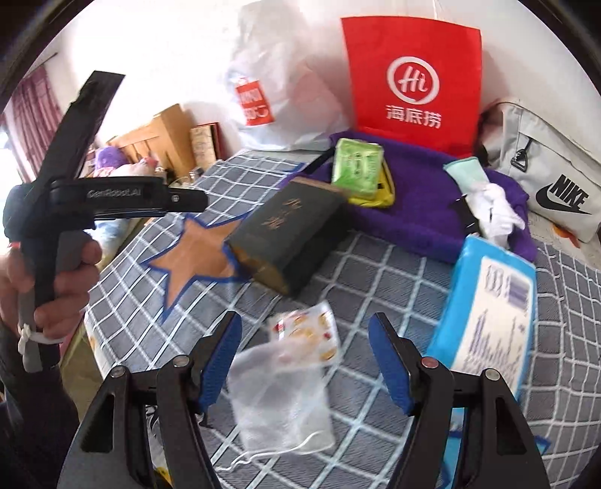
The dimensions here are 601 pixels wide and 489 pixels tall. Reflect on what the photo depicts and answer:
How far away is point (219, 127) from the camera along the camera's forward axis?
0.713 metres

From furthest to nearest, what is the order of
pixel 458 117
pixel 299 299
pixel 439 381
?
pixel 458 117, pixel 299 299, pixel 439 381

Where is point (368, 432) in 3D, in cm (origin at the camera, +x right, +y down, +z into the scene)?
(5.1, 14.2, 14.2)

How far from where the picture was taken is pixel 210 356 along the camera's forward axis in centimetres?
7.6

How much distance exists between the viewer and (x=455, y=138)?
28.9 centimetres

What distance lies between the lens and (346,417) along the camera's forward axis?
0.155 meters

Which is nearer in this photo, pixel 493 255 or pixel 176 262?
pixel 493 255

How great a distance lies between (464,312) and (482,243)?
0.258 feet

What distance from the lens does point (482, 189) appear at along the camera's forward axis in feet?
0.791

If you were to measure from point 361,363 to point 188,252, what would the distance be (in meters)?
0.270

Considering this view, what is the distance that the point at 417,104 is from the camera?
28.5cm

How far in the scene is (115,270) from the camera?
0.306 m

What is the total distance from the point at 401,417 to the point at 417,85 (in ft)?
1.405

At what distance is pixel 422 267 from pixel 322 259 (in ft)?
0.369

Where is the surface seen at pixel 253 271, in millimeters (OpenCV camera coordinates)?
(-55, 17, 243)

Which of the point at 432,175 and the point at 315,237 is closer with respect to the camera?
the point at 315,237

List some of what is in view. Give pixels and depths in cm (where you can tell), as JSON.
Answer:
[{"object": "grey checked bedcover", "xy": [375, 271], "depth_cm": 24.1}, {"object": "dark green book", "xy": [287, 230], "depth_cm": 21.4}, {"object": "small translucent white mesh pouch", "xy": [280, 399]}]

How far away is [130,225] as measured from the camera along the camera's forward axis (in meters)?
0.800
